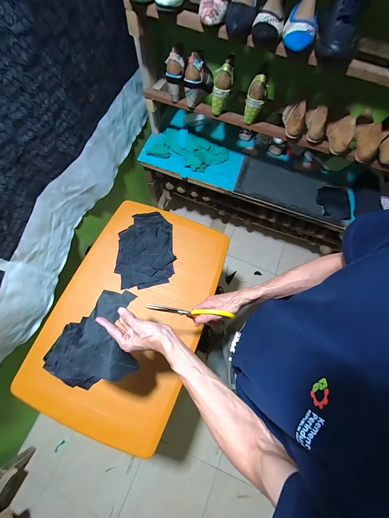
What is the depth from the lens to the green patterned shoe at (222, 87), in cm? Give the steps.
Edges: (226, 59), (218, 116)
Physical size parallel to the image plane ≈ 20.6 cm
Apparent size = sqrt((226 - 218)^2 + (116 - 59)^2) = 58 px
Focal length ≈ 200 px
Distance = focal length * physical size / apparent size = 200 * 20.6 / 58 = 71.0 cm
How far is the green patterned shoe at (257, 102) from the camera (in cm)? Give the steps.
Edges: (261, 73), (249, 125)
Physical size parallel to the image plane ≈ 19.2 cm
Apparent size = sqrt((261 - 249)^2 + (125 - 73)^2) = 53 px
Distance = focal length * physical size / apparent size = 200 * 19.2 / 53 = 72.5 cm
